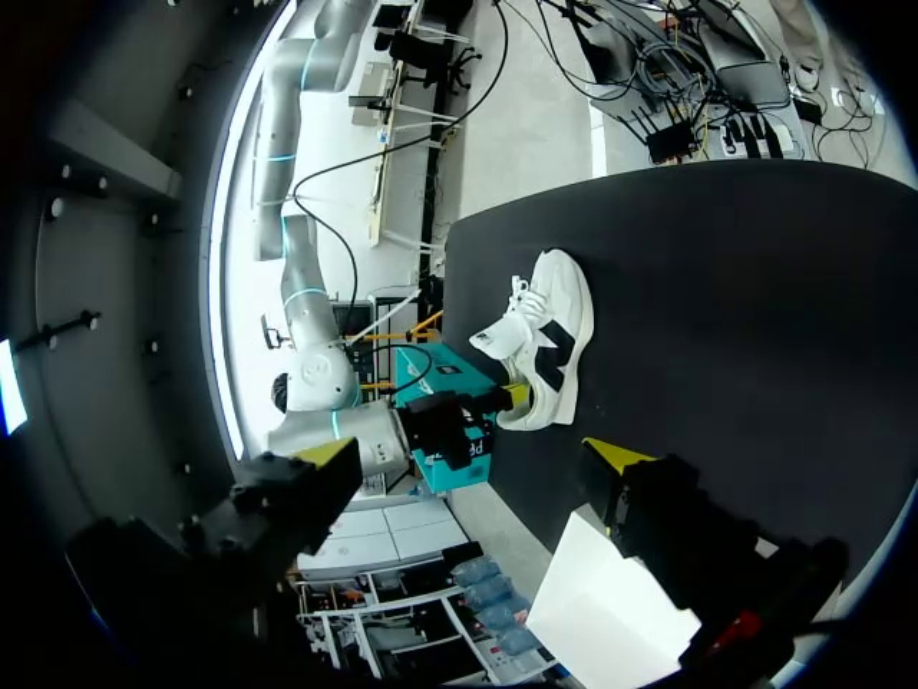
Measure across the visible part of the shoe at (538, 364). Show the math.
Actual size ≈ 23.0 cm
Opposite edges: (523, 282), (549, 424)
Size in the image = √((549 − 523)² + (424 − 282)²) = 144 px
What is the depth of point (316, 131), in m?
2.628
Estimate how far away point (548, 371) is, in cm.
43.3
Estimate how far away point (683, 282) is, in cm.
28.7
